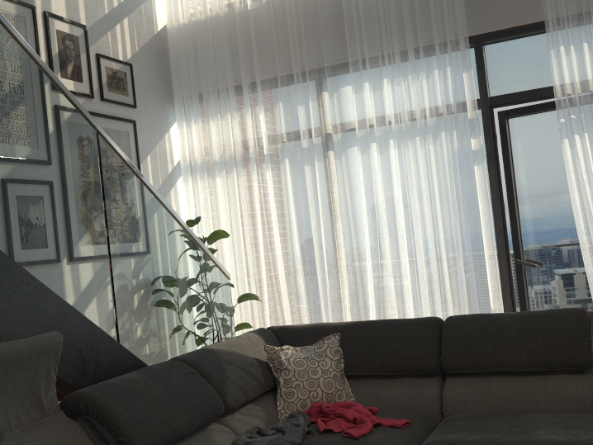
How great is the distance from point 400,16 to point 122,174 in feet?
9.20

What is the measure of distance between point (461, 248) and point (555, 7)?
66.5 inches

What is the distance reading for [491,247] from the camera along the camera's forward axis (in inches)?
192

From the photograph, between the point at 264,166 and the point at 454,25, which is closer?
the point at 454,25

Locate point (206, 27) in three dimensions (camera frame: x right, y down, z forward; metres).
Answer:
(-0.70, -1.51, 5.66)

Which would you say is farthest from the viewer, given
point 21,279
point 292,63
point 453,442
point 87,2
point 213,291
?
point 292,63

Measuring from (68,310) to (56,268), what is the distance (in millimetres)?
165

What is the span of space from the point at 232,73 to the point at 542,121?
2297mm

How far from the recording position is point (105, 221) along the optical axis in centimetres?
305

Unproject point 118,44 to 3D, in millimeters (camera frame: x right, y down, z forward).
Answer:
(-1294, -1296, 5298)

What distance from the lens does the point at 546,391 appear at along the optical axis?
10.3 ft

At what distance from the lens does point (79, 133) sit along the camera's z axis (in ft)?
9.71

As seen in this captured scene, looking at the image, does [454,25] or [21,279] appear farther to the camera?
[454,25]

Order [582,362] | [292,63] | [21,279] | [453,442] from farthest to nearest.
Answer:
[292,63] > [582,362] > [453,442] > [21,279]

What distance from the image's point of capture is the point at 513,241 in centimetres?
527

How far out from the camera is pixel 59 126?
2.85 meters

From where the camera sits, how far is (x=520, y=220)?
17.3 ft

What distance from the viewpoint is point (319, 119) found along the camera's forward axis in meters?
5.34

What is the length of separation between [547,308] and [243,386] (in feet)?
9.41

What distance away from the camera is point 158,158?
221 inches

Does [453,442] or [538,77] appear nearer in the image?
[453,442]

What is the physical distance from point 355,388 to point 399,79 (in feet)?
8.01

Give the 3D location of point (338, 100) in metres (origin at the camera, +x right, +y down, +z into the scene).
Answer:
(0.30, -0.89, 5.39)
